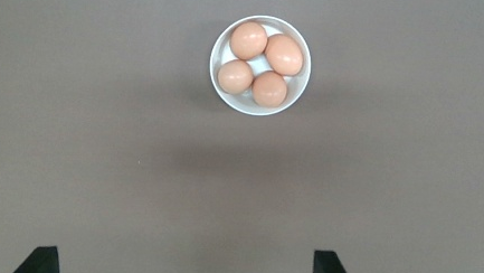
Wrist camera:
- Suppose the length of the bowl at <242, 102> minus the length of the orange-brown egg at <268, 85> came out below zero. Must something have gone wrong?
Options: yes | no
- yes
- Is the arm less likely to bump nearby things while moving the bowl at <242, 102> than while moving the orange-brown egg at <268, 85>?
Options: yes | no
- no
